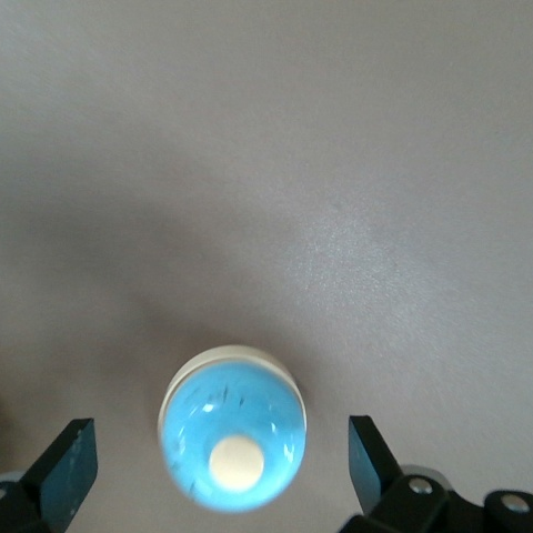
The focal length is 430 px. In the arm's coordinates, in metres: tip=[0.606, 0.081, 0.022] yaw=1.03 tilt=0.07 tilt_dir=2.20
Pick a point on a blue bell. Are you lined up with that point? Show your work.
Blue bell: pixel (231, 429)
Going straight down, the gripper lands at: (221, 424)
Offset right in the image ≈ 0.004 m
Offset up in the image ≈ 0.000 m
Image right, in the arm's axes = (cos(yaw), sin(yaw)) = (cos(1.03), sin(1.03)) = (0.515, 0.857)
Image up, in the arm's axes = (-sin(yaw), cos(yaw)) = (-0.857, 0.515)
Move = offset right × image right + offset up × image up = 0.004 × (0.515, 0.857) + 0.000 × (-0.857, 0.515) = (0.002, 0.003) m
Target = tip + move = (0.606, 0.081) + (0.002, 0.003) = (0.608, 0.084) m
Distance to move = √(0.002² + 0.003²) = 0.004 m
Lined up (within 0.02 m)? 0.004 < 0.02, so yes
